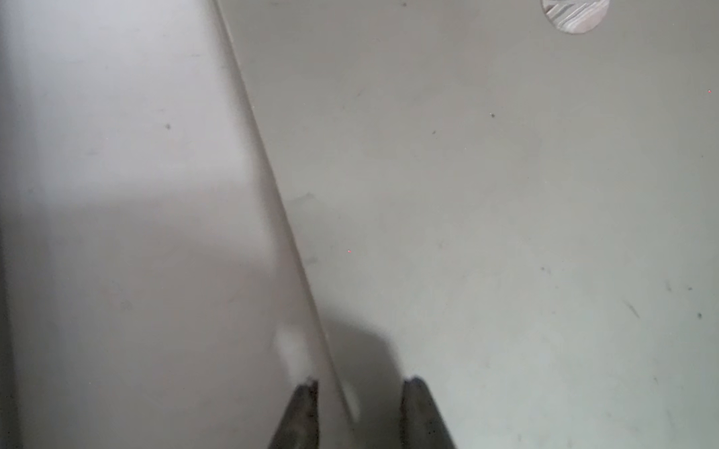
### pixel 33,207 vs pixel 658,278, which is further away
pixel 658,278

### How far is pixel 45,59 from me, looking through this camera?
about 0.100 metres

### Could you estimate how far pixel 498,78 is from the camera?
about 0.121 metres

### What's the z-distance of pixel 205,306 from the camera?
about 0.106 metres

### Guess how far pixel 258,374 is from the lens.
about 0.108 metres

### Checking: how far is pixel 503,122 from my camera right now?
about 0.120 metres

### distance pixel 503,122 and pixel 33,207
about 0.113 metres

